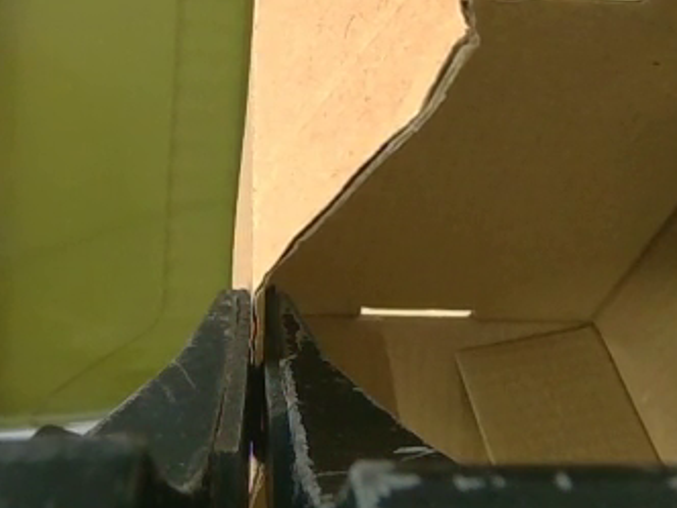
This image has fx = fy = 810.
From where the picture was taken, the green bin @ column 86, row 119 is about 40.7 centimetres away.
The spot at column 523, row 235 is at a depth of 20.2 centimetres.
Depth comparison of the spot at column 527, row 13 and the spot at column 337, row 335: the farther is the spot at column 337, row 335.
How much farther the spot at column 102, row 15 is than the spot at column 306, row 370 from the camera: 29.9 centimetres.
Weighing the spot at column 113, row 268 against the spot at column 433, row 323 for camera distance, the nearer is the spot at column 433, row 323.
